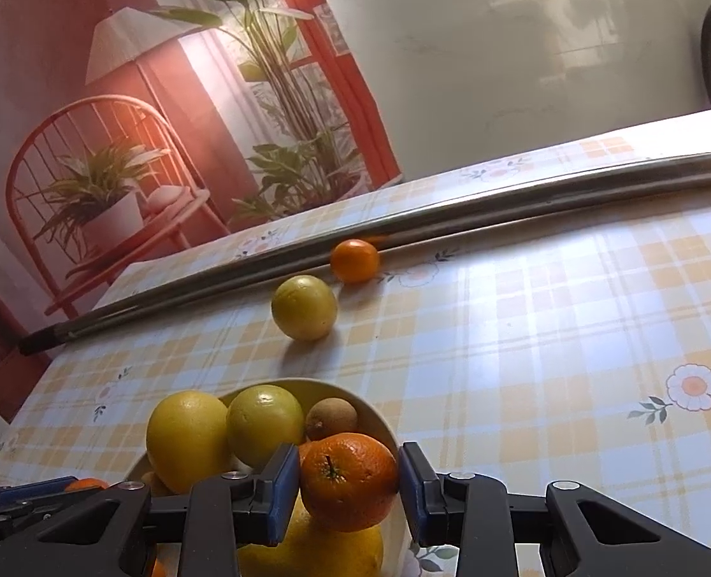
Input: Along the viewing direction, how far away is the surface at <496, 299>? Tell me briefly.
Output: Estimated at 30.2 cm.
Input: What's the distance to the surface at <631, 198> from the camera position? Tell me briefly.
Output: That's 32.2 cm.
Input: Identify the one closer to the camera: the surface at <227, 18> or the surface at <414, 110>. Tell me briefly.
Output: I'd say the surface at <227, 18>.
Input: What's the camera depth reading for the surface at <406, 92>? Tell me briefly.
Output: 133.7 cm, roughly.
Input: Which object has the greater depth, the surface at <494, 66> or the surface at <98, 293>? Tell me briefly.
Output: My answer is the surface at <494, 66>.
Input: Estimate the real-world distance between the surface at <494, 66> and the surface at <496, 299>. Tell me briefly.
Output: They're about 119.8 cm apart.
